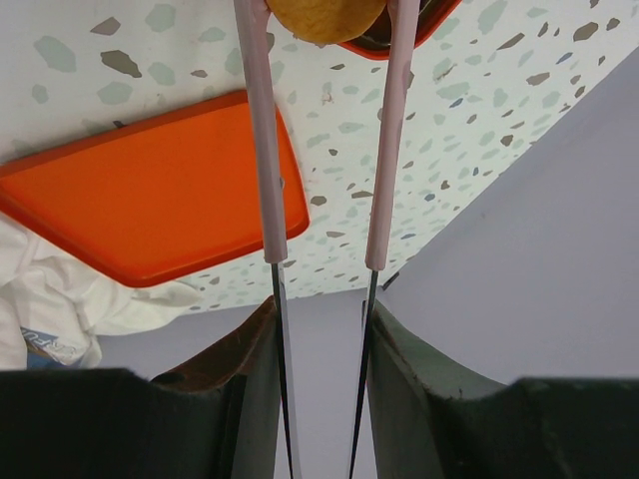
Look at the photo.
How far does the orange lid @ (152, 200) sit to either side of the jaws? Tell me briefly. Just about 131 millimeters to the left.
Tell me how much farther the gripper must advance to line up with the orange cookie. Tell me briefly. Around 57 millimeters to go.
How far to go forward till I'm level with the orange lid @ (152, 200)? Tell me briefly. Still 133 millimeters.
